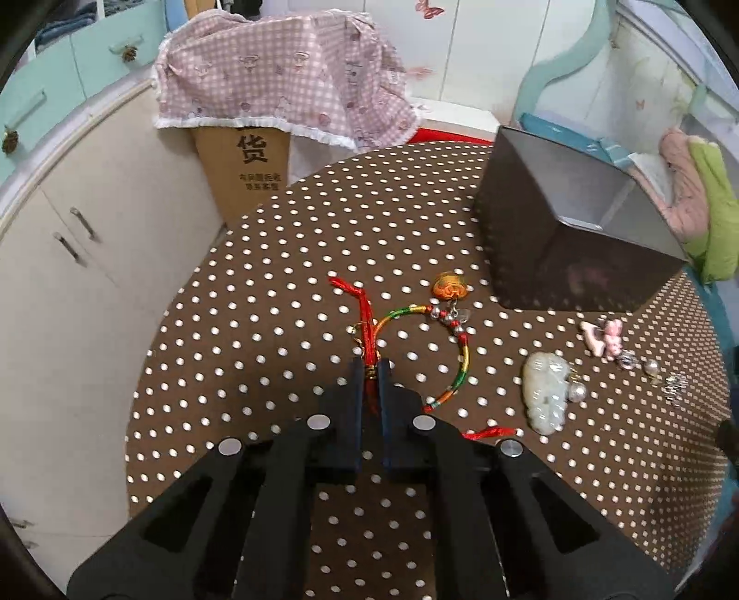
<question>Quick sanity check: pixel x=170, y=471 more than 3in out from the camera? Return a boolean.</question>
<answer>True</answer>
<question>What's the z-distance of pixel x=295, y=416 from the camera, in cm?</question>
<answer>11.7cm.</answer>
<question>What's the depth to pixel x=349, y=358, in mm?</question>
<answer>133mm.</answer>
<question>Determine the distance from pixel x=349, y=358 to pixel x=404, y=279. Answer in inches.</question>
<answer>2.1in.</answer>
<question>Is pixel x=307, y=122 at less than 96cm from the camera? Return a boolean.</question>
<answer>True</answer>
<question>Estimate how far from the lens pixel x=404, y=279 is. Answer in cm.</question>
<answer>15.8cm.</answer>
